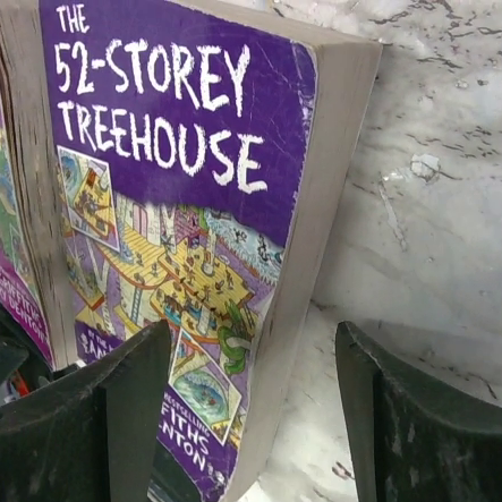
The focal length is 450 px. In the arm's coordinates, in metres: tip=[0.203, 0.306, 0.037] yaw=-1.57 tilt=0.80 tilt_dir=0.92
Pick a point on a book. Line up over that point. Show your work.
Book: at (205, 119)
Going straight down, the gripper lands at: (251, 333)
Gap right in the image ≈ -0.011 m
Gap up in the image ≈ 0.067 m
Image right, in the arm's axes = (cos(yaw), sin(yaw)) = (cos(-1.57), sin(-1.57)) = (0.001, -1.000)
Image up, in the arm's axes = (-sin(yaw), cos(yaw)) = (1.000, 0.001)
Move = gap right · image right + gap up · image up = -0.011 · (0.001, -1.000) + 0.067 · (1.000, 0.001) = (0.067, 0.011) m
Target = tip + move = (0.203, 0.306) + (0.067, 0.011) = (0.270, 0.317) m
Distance to move = √(0.067² + 0.011²) = 0.068 m
Already lined up (within 0.02 m)? 0.068 ≥ 0.02, so no
